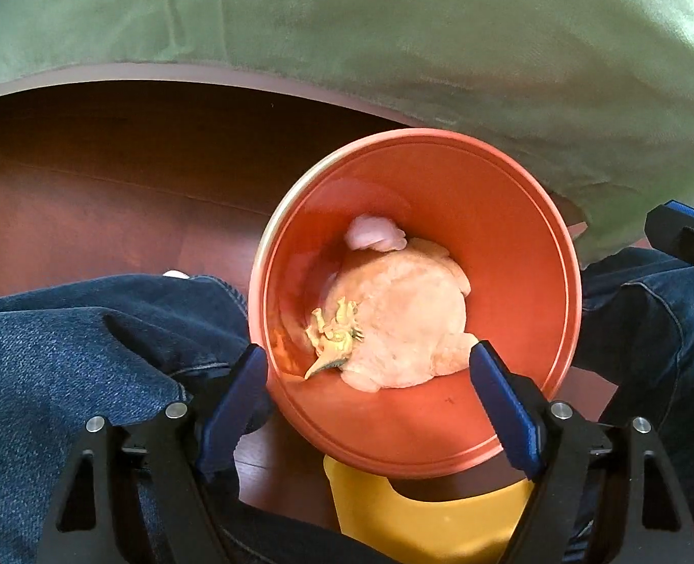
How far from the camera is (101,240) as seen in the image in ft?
1.359

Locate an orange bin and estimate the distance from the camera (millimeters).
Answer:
(545, 252), 221 millimeters

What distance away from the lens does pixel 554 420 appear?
0.063 m

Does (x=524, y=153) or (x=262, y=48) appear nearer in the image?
(x=262, y=48)

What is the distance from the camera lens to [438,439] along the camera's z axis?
0.714 ft

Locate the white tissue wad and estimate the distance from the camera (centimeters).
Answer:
[373,235], 31.7 centimeters

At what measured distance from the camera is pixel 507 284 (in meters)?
0.281

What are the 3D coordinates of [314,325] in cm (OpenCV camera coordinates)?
(-3.2, 4.2, 30.4)

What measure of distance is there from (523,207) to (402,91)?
13.0cm

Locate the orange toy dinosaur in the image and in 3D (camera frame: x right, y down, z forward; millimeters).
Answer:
[334, 333], at (-12, 48, 288)

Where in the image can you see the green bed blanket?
(368,28)

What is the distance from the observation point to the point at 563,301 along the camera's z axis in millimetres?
213

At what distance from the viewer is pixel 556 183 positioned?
0.238 metres

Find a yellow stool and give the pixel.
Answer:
[429, 522]

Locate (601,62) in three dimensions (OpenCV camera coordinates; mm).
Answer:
(141, -123, 98)

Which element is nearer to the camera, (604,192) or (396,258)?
(604,192)

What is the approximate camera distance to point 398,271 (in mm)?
337

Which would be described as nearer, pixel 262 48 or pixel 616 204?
pixel 262 48

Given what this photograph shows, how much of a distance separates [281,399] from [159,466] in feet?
0.367

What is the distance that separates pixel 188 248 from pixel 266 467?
14.24 inches

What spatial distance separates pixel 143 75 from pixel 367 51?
228mm

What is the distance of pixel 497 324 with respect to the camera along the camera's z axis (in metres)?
0.293
